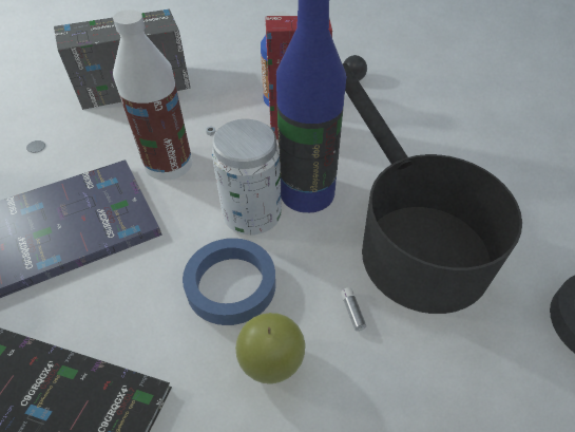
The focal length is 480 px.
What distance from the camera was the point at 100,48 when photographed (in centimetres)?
72.8

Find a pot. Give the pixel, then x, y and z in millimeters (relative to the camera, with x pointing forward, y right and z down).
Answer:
(433,223), at (630, 194, 10)

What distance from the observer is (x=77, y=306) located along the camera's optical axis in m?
0.562

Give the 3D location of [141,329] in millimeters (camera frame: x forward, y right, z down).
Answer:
(543, -159, 125)

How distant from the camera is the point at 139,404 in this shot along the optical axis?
477 mm

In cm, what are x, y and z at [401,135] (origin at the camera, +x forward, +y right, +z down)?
(74.9, 17.8, -12.5)

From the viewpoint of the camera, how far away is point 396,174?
588mm

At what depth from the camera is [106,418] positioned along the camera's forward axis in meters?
0.469

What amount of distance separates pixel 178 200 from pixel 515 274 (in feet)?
1.465

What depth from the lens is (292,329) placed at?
1.561 ft

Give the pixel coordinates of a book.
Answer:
[57,229]

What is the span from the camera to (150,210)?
63.4 centimetres

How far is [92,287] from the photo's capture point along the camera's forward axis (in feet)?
1.897
